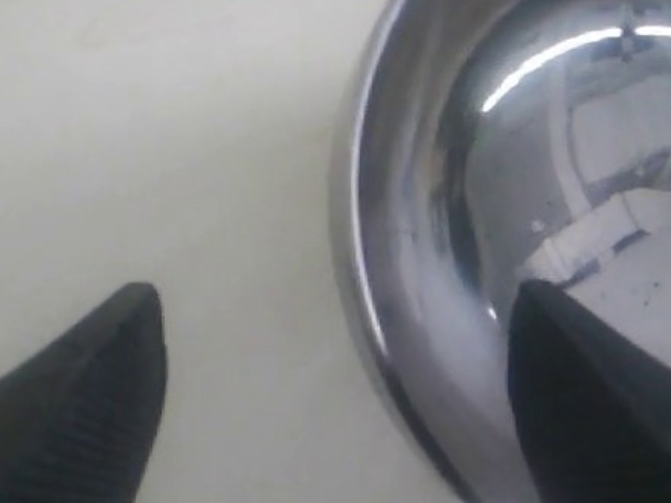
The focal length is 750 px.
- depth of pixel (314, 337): 19 centimetres
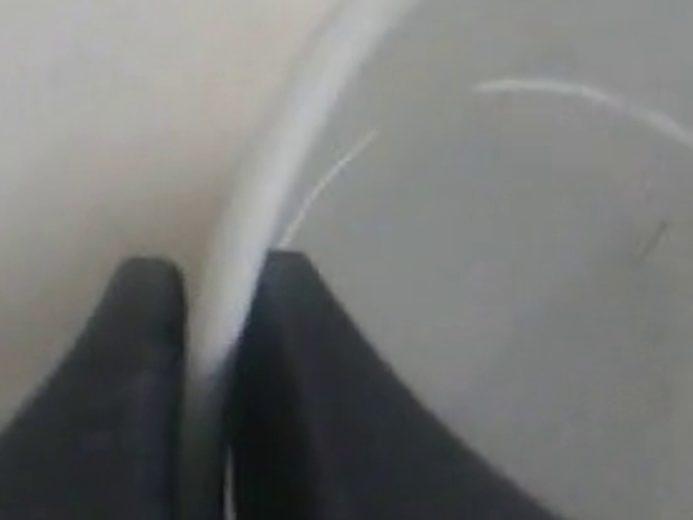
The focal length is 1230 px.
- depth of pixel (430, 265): 17 centimetres
